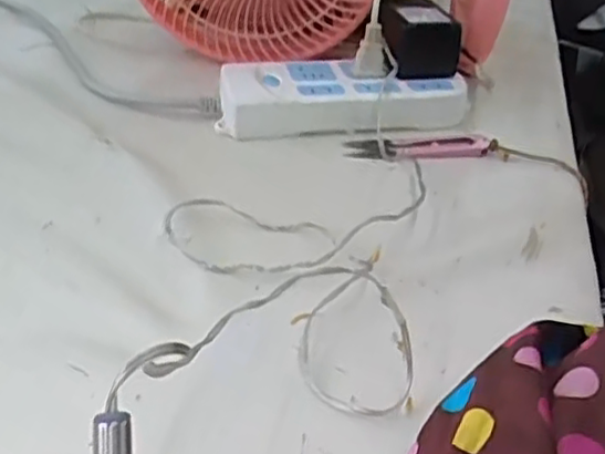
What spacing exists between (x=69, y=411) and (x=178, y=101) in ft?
0.95

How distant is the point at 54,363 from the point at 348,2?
0.39 metres

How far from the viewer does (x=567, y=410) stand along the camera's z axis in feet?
0.86

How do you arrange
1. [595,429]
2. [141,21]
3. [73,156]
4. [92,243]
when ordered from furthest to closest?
[141,21]
[73,156]
[92,243]
[595,429]

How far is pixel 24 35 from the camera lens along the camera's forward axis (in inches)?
25.56

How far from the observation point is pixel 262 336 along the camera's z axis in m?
0.37

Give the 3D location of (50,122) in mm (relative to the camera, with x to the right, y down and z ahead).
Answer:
(-177, -74, 535)

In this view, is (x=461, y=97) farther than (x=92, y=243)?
Yes

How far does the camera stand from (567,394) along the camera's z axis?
0.27 m

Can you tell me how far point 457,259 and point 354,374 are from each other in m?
0.11

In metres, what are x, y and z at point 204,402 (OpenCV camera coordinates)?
(-0.042, 0.075, 0.325)

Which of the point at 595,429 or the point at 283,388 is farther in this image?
the point at 283,388

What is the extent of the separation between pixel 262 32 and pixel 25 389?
0.38 meters

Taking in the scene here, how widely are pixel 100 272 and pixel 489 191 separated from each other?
0.26 m

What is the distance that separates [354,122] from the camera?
545 mm

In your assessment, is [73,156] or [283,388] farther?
[73,156]

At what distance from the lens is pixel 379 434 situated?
33.1cm

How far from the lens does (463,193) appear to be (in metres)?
0.50

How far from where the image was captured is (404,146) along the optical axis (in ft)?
1.76

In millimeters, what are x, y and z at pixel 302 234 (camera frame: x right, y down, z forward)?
(0, 4, 439)

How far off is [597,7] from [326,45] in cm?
78.8

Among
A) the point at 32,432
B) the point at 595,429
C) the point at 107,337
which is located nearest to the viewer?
the point at 595,429

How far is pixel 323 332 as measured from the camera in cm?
37.2
